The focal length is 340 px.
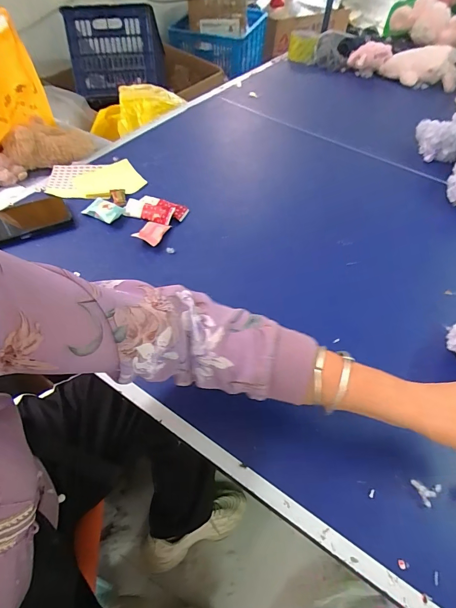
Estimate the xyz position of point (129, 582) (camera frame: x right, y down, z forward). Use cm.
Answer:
(-21.5, 60.6, 66.9)

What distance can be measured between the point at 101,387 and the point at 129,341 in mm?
375

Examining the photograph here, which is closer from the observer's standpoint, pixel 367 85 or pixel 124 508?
pixel 124 508

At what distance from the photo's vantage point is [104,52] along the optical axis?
1348mm

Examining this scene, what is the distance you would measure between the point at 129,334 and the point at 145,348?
0.02 metres

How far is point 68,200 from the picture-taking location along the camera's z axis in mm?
631

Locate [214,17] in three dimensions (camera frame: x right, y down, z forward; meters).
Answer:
(-0.067, -1.374, 1.819)

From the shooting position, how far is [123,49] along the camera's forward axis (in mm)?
1345

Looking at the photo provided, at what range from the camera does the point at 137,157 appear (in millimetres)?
742

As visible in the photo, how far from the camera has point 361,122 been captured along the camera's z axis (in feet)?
3.00

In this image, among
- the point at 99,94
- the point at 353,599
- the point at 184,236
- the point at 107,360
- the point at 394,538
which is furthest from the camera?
the point at 99,94

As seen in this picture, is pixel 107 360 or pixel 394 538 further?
pixel 394 538

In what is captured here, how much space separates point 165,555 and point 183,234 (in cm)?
65.2

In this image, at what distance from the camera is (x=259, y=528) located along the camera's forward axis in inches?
29.86

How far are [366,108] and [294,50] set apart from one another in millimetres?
329

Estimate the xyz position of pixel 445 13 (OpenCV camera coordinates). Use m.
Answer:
(0.668, -0.878, 1.149)

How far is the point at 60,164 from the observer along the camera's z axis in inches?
27.71

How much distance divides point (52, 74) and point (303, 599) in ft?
6.17

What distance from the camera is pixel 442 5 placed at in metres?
1.14

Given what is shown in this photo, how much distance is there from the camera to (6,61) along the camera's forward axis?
1.976ft

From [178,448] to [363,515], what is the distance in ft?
1.17

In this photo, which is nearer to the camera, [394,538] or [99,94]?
[394,538]

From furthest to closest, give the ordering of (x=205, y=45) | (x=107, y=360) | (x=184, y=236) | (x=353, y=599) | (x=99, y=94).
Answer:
(x=205, y=45), (x=99, y=94), (x=353, y=599), (x=184, y=236), (x=107, y=360)
